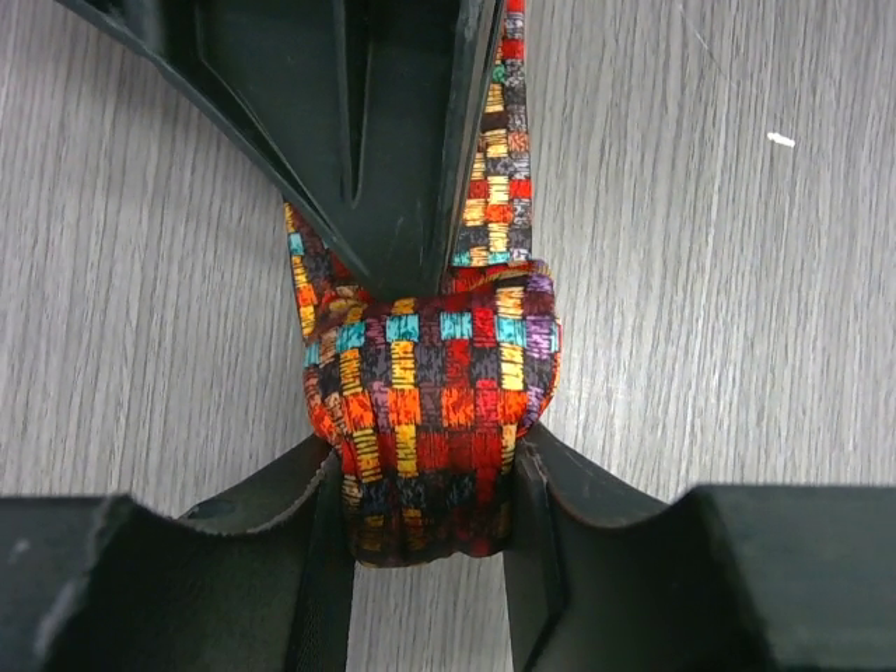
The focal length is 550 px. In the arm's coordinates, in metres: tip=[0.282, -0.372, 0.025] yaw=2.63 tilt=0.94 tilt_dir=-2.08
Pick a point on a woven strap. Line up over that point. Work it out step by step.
Woven strap: pixel (424, 388)
Spot straight below the gripper: (437, 406)
Offset right in the picture ≈ -0.001 m
Offset up in the picture ≈ 0.006 m
Picture right, in the arm's axes = (cos(yaw), sin(yaw)) = (cos(2.63), sin(2.63)) = (-0.872, 0.490)
Picture up, in the arm's axes = (-sin(yaw), cos(yaw)) = (-0.490, -0.872)
Move = offset right × picture right + offset up × picture up = -0.001 × (-0.872, 0.490) + 0.006 × (-0.490, -0.872) = (-0.002, -0.006) m
New position = tip + move = (0.282, -0.372) + (-0.002, -0.006) = (0.280, -0.378) m
Distance to move = √((-0.002)² + (-0.006)²) = 0.006 m
Lined up before moving (within 0.02 m)? 0.006 < 0.02, so yes
